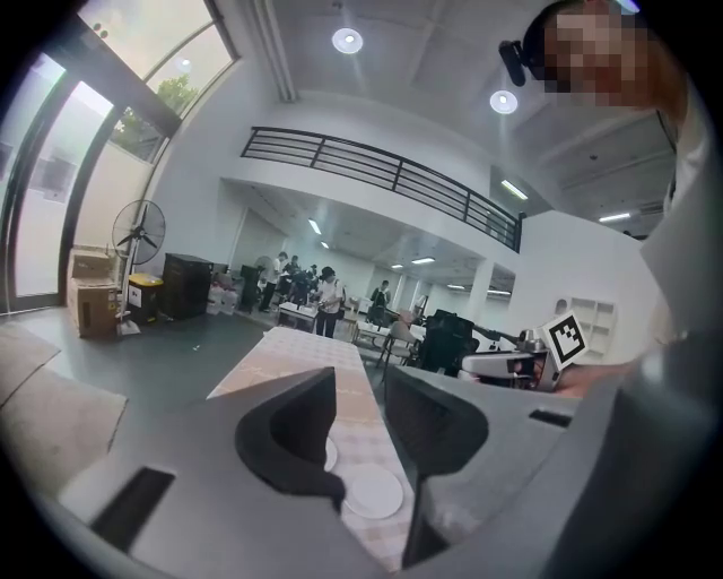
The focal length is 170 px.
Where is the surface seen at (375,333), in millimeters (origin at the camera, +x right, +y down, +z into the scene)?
(287, 847, 2778)

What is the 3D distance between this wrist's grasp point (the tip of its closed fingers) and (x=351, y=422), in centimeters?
55.9

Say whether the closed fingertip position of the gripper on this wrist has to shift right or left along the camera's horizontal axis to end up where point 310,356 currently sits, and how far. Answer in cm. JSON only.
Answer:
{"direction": "left", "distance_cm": 26.9}

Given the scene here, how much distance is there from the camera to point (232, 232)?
10.743ft

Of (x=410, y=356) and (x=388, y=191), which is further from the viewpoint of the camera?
(x=388, y=191)

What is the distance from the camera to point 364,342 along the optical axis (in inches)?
125.44

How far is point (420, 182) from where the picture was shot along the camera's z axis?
9.324 feet

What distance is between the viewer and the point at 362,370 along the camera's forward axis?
0.87 meters

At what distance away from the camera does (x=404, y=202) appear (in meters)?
2.69

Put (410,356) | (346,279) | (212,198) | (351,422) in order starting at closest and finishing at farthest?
(351,422)
(410,356)
(212,198)
(346,279)

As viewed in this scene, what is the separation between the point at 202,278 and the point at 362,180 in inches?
118.05

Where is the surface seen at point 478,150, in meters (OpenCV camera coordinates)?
(2.799, -3.090, 2.843)

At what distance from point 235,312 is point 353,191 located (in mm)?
3336

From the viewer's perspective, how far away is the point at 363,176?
108.04 inches

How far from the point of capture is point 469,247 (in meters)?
2.83

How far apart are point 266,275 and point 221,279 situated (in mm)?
1720

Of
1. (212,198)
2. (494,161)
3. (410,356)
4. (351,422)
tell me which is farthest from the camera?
(494,161)

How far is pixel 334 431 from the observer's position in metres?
0.42

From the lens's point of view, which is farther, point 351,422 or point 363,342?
point 363,342

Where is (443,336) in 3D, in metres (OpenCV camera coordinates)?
(0.787, 0.497, 1.434)

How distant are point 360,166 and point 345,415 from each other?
3.40 meters

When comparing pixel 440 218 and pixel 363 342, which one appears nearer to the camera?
pixel 440 218

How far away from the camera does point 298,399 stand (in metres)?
0.07

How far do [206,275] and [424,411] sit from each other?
307.0cm

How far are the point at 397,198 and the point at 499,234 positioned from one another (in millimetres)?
2462

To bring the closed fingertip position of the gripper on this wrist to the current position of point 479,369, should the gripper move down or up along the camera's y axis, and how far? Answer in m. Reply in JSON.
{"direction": "down", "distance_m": 0.068}

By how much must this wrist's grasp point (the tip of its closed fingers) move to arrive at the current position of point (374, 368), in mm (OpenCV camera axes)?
(246, 1312, 2419)
